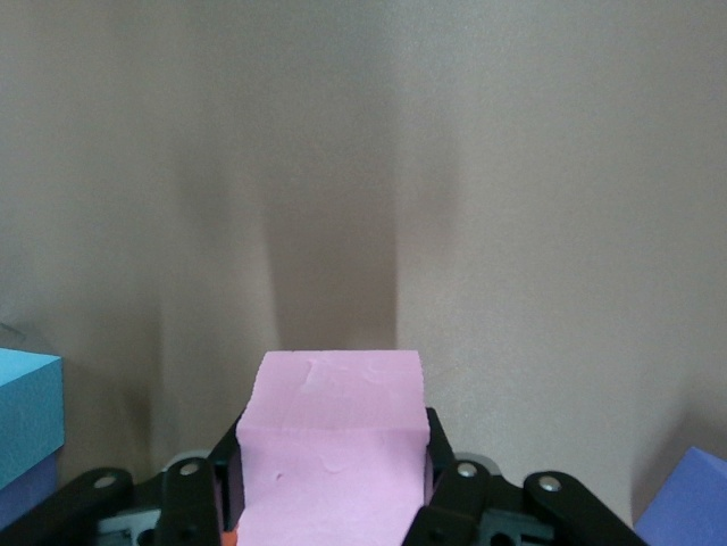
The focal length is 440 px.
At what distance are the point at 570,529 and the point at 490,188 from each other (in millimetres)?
169

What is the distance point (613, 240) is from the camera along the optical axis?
226 millimetres

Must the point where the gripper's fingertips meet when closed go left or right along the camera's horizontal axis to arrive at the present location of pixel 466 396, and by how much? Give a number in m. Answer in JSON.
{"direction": "right", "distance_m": 0.066}

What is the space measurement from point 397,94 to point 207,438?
22.6cm

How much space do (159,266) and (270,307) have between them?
0.224ft

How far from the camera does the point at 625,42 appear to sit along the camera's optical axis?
20.8 centimetres

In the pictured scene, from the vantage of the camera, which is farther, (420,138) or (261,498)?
(420,138)

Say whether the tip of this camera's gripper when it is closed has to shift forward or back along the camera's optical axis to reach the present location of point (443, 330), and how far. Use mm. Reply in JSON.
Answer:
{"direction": "forward", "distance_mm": 79}

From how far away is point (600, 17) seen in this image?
0.207 metres

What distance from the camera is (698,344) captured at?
232 millimetres

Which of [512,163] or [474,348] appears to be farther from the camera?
[474,348]

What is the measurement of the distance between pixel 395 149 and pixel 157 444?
0.748ft

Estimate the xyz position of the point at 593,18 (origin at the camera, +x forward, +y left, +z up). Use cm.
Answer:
(20.7, -10.8, 12.3)

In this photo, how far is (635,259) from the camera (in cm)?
22.7

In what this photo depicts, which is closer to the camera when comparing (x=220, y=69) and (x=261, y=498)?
(x=261, y=498)

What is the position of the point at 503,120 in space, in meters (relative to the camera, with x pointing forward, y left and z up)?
(0.220, -0.068, 0.079)

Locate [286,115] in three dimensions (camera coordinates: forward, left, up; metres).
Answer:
(0.229, 0.042, 0.084)

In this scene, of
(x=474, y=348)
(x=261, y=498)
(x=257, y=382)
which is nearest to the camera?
(x=261, y=498)

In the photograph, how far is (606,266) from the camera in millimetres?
228

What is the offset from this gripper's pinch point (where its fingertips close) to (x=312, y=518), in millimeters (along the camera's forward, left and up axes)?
(-29, 6, -12)

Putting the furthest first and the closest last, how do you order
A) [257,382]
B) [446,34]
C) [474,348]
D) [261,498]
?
[474,348]
[446,34]
[257,382]
[261,498]

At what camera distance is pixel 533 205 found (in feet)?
0.741

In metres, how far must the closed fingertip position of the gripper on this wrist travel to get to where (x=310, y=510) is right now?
0.032

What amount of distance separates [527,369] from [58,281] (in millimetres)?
276

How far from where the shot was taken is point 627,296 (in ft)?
0.756

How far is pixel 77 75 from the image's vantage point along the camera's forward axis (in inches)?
9.23

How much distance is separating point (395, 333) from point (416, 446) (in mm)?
116
